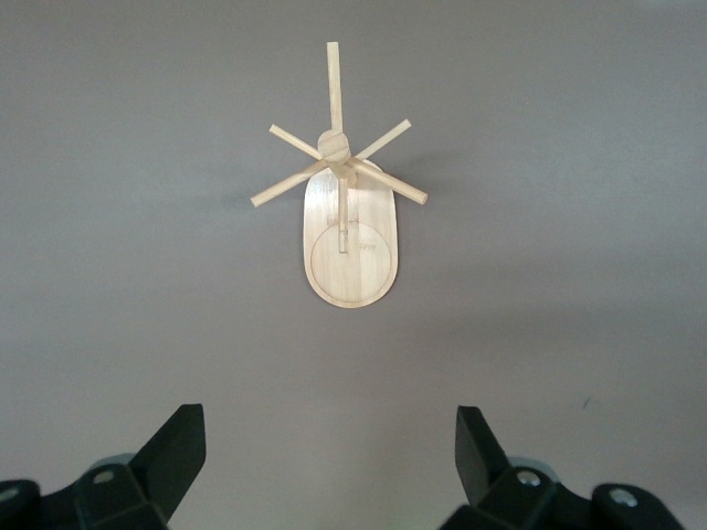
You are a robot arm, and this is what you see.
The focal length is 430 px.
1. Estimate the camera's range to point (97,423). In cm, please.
68 cm.
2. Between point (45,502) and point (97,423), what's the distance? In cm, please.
69 cm.
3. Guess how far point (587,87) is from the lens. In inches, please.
24 in.
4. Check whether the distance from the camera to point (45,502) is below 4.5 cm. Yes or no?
No.
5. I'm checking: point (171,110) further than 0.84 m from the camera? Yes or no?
No.
